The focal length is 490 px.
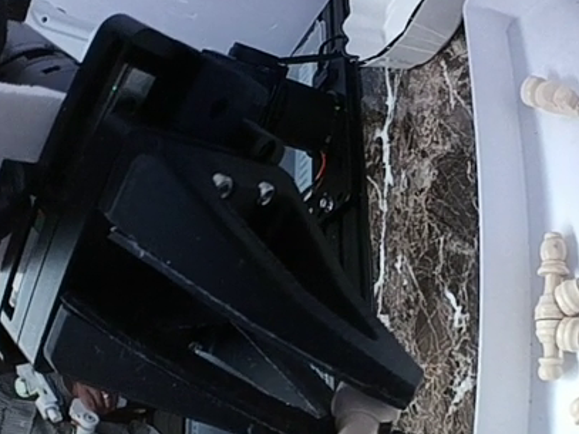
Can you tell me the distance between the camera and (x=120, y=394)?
0.10 metres

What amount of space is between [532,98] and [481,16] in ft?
0.22

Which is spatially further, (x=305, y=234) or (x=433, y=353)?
(x=433, y=353)

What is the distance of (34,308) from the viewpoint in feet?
0.36

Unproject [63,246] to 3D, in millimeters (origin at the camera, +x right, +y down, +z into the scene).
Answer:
(-52, 7, 104)

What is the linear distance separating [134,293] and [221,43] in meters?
0.62

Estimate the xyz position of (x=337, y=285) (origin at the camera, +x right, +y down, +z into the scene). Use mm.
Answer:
(11, 16, 115)

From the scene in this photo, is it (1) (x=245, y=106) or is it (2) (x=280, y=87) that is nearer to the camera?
(1) (x=245, y=106)

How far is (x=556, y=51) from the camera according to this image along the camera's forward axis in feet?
0.76

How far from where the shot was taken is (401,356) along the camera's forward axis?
10.3 cm

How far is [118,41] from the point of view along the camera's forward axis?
0.338 feet

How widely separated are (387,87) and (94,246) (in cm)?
34.6

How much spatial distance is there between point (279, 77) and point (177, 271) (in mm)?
358

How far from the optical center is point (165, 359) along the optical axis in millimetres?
101

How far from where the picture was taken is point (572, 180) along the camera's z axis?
211 millimetres

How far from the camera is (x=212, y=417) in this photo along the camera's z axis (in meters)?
0.10

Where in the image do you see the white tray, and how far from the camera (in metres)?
(517,219), 0.227 metres

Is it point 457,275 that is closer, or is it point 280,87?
point 457,275
